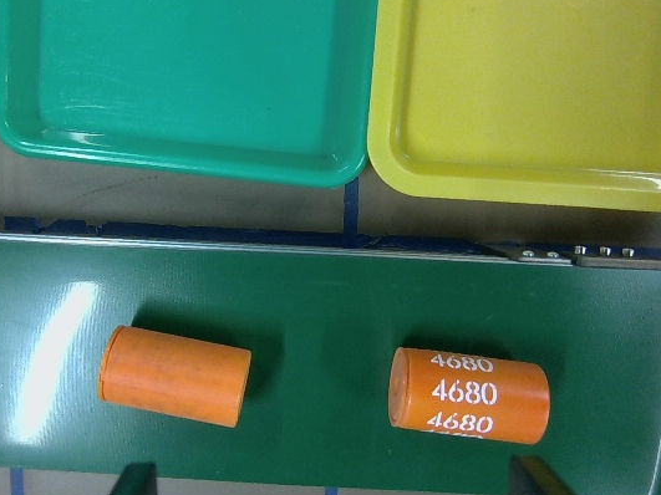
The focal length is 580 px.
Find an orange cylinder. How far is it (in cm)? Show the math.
Location: (442, 393)
Edges: (390, 385), (549, 406)
Size in the image = sqrt((549 - 390)^2 + (406 - 385)^2) = 160 px
True size: about 8.6 cm
Distance from the camera = focal length * true size / size in the image = 580 * 8.6 / 160 = 31.2 cm
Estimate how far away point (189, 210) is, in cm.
41.0
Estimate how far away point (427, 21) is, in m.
0.379
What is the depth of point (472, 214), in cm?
40.3
